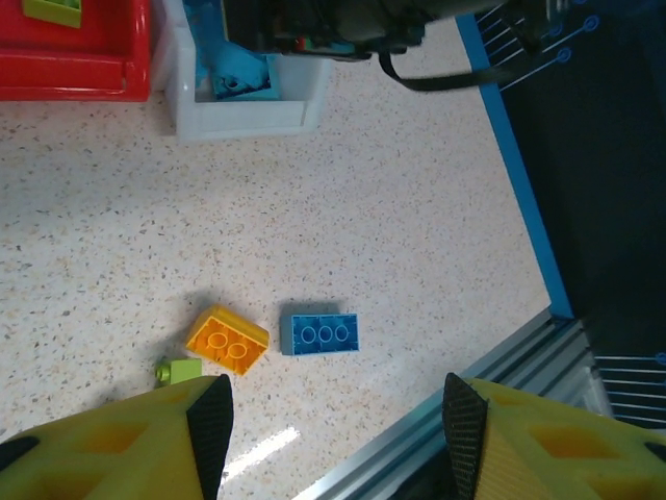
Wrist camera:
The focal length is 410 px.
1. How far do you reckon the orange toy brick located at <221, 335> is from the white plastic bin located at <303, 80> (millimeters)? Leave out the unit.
213
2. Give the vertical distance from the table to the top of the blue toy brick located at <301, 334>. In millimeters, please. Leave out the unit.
23
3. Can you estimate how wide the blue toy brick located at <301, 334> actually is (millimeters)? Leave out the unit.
31
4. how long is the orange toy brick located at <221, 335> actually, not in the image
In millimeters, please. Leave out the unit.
50
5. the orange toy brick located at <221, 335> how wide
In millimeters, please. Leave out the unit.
35
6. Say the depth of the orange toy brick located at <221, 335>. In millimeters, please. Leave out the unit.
278
